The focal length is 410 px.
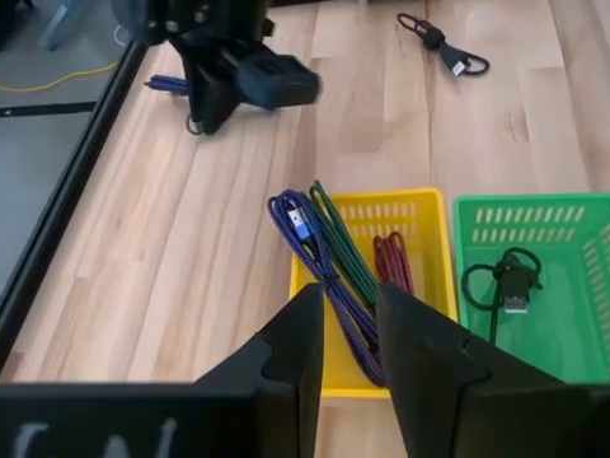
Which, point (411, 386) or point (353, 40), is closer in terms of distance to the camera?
point (411, 386)

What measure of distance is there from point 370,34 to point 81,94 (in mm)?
2036

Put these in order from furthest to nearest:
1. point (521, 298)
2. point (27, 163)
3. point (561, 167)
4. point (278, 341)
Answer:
1. point (27, 163)
2. point (561, 167)
3. point (521, 298)
4. point (278, 341)

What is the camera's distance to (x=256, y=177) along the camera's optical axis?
432 mm

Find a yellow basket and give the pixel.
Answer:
[378, 275]

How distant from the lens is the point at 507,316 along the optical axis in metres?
0.31

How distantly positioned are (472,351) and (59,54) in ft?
9.34

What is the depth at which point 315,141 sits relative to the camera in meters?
0.44

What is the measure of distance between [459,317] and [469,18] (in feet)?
1.28

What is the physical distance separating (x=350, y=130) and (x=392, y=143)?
4.9 centimetres

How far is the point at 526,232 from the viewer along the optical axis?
31.6cm

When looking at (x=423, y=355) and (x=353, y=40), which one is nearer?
(x=423, y=355)

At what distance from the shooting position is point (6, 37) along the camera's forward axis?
8.302ft

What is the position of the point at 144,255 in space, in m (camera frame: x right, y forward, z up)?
(-0.160, 0.414, -0.026)

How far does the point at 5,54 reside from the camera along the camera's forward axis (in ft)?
8.01

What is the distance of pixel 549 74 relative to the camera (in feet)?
1.37

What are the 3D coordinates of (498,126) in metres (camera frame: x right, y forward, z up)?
(0.191, 0.399, 0.100)

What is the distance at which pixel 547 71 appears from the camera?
1.378ft

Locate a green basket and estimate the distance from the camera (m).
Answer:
(553,286), 0.311 m
